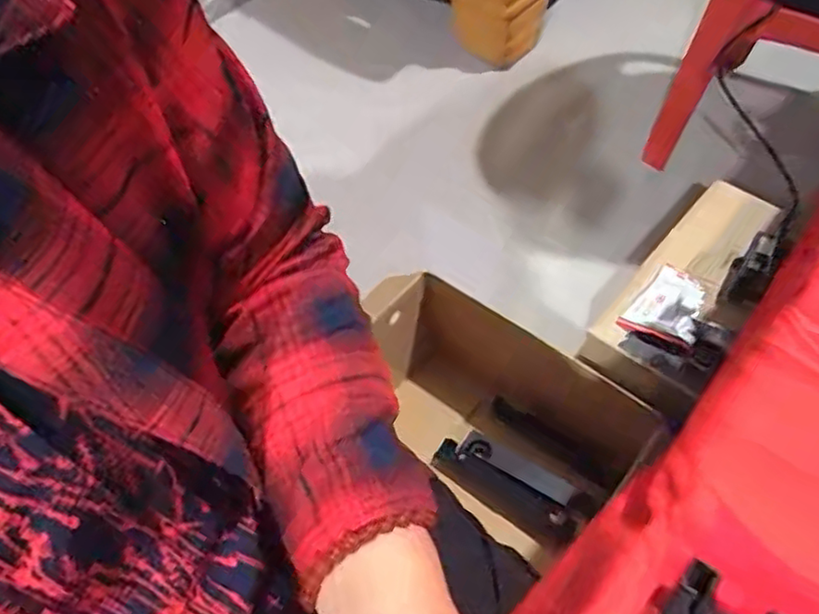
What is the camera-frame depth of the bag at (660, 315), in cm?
77.5
